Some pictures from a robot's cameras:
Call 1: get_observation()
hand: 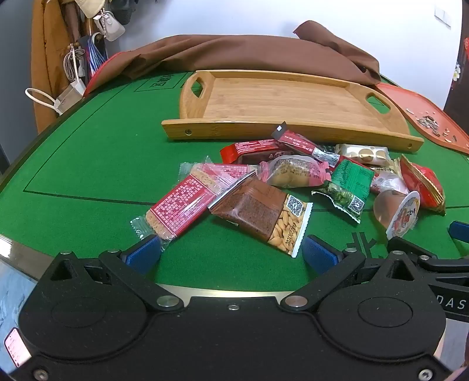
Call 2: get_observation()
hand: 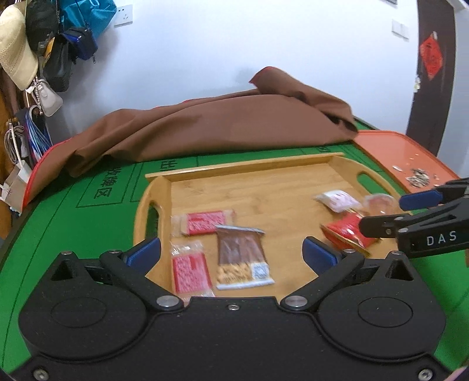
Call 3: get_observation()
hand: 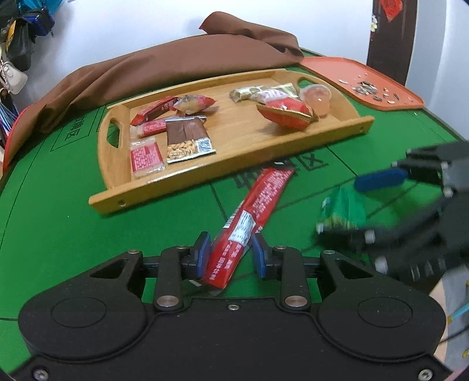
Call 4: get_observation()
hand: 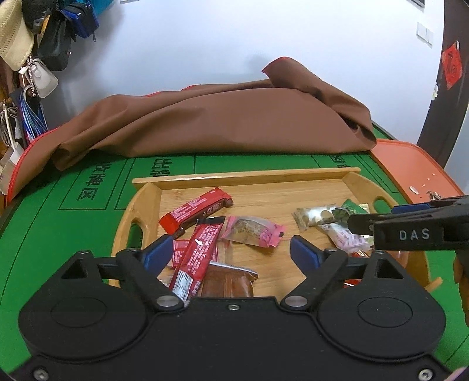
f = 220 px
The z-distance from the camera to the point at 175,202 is 283 millimetres.
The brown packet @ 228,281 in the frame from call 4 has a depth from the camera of 181 millimetres.
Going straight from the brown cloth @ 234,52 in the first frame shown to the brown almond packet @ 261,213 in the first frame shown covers 479 millimetres.
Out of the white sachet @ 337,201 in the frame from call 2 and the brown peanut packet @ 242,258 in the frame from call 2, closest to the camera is the brown peanut packet.
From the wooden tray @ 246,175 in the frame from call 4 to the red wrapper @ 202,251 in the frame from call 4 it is 141 millimetres.
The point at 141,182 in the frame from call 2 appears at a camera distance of 371 millimetres.
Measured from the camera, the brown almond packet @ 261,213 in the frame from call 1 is 159 millimetres away.
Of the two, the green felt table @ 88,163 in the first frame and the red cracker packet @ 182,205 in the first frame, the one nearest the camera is the red cracker packet.
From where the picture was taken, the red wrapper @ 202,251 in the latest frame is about 203 millimetres away.
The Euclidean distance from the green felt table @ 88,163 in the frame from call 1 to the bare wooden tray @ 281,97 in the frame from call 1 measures 310 millimetres.
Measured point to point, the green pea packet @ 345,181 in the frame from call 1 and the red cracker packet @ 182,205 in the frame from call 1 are 139 millimetres apart.
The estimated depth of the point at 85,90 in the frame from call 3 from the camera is 366 millimetres.
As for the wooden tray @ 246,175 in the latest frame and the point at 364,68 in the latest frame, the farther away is the point at 364,68 in the latest frame.
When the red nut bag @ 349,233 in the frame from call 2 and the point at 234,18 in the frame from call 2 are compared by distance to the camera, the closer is the red nut bag @ 349,233 in the frame from call 2.
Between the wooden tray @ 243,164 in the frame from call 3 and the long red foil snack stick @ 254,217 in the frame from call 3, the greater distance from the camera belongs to the wooden tray.
